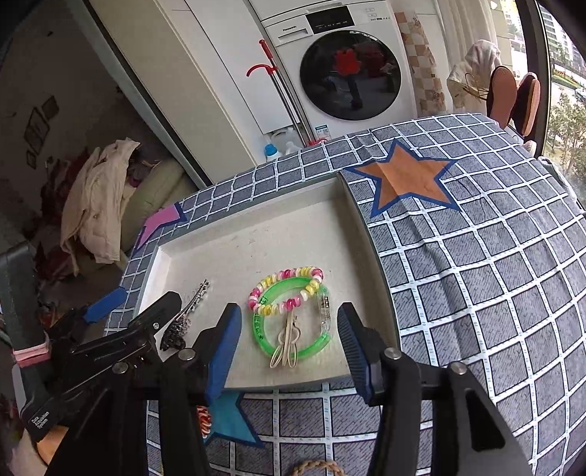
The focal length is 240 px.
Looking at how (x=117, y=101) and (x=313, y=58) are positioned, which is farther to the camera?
(x=117, y=101)

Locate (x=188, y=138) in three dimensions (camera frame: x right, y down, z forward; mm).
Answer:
(-475, -462, 932)

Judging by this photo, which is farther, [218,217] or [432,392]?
[218,217]

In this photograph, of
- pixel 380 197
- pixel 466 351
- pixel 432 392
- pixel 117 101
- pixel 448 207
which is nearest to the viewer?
pixel 432 392

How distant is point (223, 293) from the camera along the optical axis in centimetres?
25.4

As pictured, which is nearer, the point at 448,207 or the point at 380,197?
the point at 448,207

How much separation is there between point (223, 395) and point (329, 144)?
38.2cm

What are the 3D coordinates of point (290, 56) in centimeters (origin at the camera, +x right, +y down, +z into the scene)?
(-0.8, -84.9, 86.0)

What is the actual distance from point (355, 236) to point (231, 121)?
0.883 metres

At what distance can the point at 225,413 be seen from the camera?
16.4 centimetres

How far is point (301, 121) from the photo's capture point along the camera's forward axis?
970 mm

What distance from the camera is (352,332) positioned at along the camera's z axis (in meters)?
0.092

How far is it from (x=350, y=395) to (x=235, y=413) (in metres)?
0.103

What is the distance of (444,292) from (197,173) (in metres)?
1.175

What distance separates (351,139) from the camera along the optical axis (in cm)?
36.3

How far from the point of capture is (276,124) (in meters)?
1.196

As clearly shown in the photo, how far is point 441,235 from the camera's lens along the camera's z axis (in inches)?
7.79

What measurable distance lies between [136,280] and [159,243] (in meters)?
0.109

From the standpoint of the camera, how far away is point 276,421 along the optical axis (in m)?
0.148

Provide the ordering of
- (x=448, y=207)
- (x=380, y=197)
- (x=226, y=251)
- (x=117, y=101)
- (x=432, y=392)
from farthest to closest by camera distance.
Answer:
1. (x=117, y=101)
2. (x=226, y=251)
3. (x=380, y=197)
4. (x=448, y=207)
5. (x=432, y=392)

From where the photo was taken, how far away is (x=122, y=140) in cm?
103.4

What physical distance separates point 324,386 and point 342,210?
0.616 feet

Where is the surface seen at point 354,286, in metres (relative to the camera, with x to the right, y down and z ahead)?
(0.055, 0.043, 0.203)
